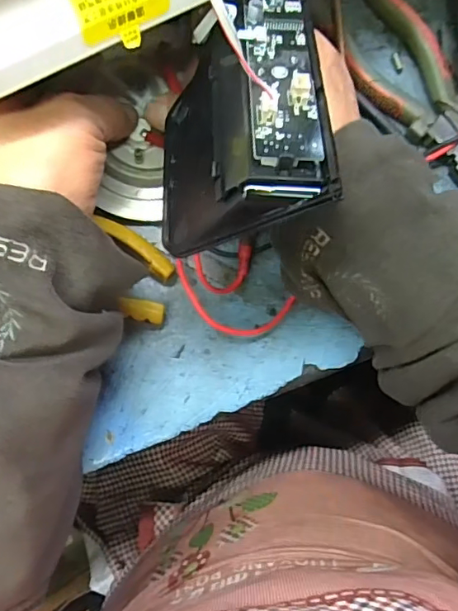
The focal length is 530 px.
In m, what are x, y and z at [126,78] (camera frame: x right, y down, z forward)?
(-0.062, -0.137, 0.327)

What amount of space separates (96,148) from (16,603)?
0.226 m

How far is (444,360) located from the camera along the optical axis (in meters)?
0.250

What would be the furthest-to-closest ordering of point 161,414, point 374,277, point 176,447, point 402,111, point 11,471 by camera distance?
point 176,447 > point 402,111 > point 161,414 > point 374,277 > point 11,471

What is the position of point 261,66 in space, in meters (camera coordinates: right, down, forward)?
(0.013, -0.099, 0.228)

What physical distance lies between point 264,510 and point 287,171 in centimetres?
25.9

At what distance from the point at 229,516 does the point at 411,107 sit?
30.2 cm

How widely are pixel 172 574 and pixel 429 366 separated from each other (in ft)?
0.735

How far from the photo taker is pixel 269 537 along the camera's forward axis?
0.345 m

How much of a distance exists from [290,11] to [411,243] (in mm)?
120

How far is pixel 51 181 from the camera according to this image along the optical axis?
23.7 cm

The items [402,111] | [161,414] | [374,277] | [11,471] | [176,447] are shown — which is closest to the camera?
[11,471]

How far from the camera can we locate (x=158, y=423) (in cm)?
31.5

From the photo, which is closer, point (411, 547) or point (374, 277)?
point (374, 277)

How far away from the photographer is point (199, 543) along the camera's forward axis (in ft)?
1.212

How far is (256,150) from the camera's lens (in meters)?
0.205

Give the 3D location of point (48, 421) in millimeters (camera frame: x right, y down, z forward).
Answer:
(-80, 51, 231)

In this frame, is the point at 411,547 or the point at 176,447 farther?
the point at 176,447

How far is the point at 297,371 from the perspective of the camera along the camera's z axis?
325 millimetres

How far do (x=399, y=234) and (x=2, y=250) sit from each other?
0.172 metres

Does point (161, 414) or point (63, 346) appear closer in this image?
point (63, 346)

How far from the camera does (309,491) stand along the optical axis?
15.41 inches

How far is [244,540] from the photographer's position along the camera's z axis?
34.9cm
